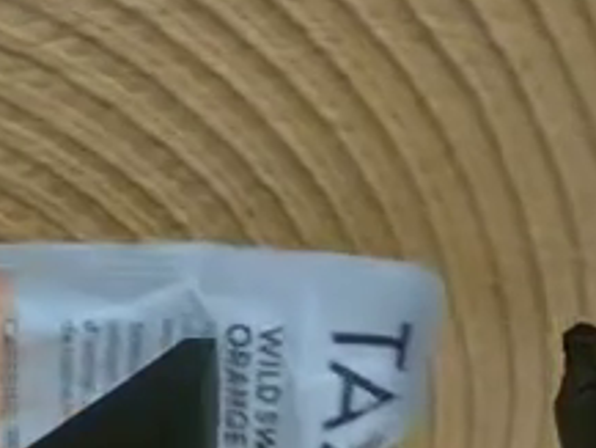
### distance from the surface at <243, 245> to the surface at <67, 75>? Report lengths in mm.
29 millimetres

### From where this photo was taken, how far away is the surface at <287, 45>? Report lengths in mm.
102 millimetres

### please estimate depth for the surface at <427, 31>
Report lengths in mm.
101 millimetres

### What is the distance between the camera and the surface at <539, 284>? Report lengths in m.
0.115 metres

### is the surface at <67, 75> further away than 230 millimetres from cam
no

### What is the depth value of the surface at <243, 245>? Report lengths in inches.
4.4 inches

